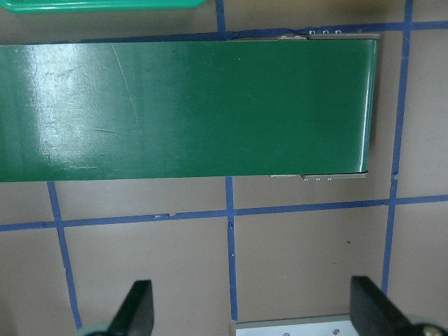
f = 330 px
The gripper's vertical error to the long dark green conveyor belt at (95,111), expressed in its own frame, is 10 cm up.
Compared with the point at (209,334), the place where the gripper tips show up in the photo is higher.
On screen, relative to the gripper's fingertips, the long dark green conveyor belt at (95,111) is higher.
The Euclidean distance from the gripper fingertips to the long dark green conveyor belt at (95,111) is 28 cm.
